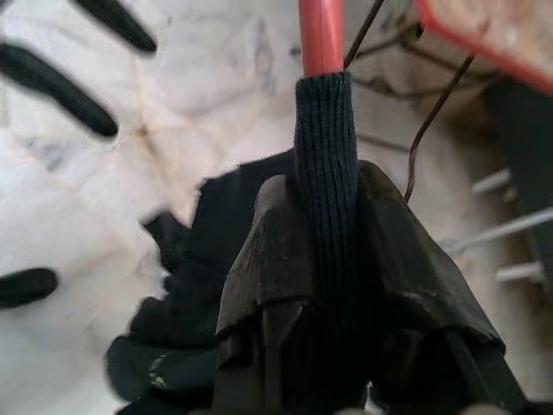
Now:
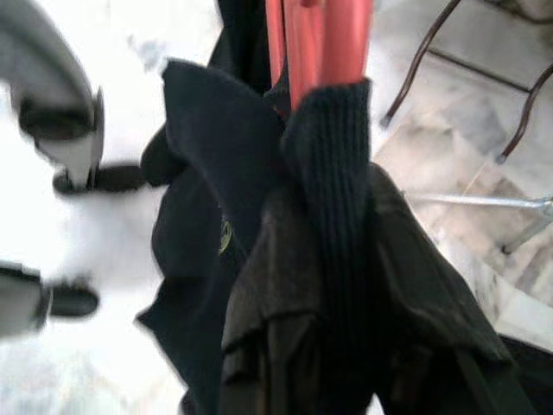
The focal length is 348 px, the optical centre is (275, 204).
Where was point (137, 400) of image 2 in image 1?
out of view
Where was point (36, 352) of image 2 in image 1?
out of view
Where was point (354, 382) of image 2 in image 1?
on the gripper
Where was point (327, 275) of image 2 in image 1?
on the gripper
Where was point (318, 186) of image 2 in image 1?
on the gripper
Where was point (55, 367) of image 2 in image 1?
out of view
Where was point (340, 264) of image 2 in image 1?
on the gripper
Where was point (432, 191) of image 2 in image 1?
hidden
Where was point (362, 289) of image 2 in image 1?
on the gripper
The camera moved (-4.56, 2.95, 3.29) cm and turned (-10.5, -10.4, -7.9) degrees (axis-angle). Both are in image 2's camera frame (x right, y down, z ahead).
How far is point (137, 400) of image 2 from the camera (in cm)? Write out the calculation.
Match in image 1: out of view, so can't triangulate
Depth by eye ≈ 73.7 cm
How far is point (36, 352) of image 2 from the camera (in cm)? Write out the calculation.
Match in image 1: out of view, so can't triangulate
Depth by eye ≈ 68.2 cm
